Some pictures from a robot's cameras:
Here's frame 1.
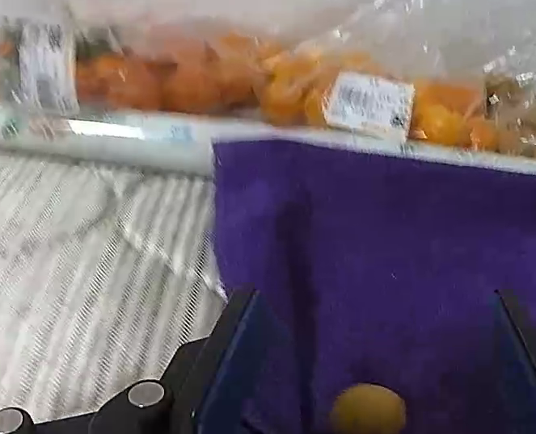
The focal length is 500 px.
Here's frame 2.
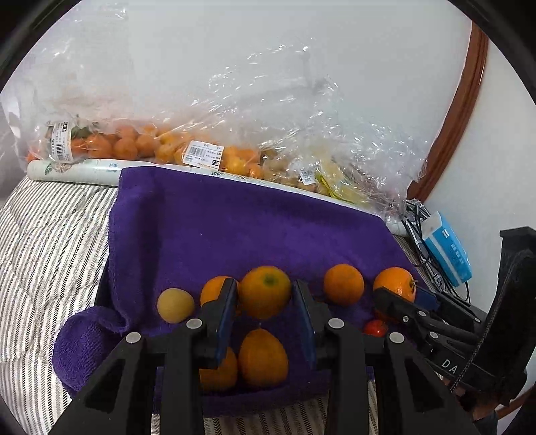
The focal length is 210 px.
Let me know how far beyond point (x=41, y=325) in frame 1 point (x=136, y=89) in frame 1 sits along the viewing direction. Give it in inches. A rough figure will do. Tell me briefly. Looks like 4 in.
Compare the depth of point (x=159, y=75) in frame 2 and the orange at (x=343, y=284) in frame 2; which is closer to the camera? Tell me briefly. The orange at (x=343, y=284) in frame 2 is closer.
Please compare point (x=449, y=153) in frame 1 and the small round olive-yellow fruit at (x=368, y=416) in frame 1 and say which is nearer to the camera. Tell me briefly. The small round olive-yellow fruit at (x=368, y=416) in frame 1, by the look of it.
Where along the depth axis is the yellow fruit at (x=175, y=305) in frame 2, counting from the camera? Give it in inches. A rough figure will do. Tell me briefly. It's about 5 in away.
